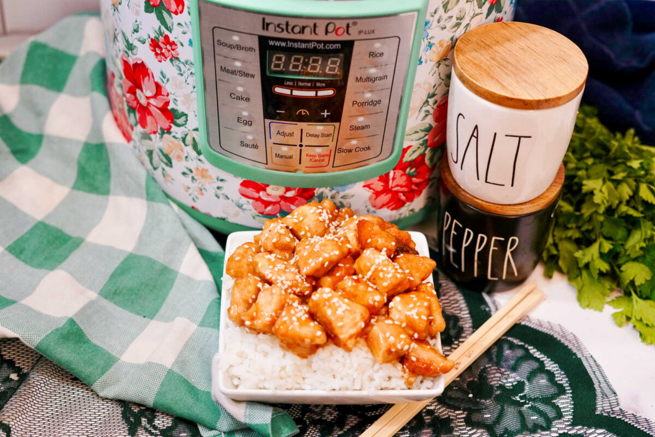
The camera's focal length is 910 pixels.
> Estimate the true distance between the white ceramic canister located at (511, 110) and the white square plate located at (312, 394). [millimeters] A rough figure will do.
194
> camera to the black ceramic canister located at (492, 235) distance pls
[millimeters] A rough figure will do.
577
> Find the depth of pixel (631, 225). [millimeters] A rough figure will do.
611
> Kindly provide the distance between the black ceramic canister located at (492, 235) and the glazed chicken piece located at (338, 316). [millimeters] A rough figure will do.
132
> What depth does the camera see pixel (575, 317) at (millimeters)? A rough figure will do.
607
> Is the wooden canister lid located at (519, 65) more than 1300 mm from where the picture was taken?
No
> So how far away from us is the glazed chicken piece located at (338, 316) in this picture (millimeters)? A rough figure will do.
500
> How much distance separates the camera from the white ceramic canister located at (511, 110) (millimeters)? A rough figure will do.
509
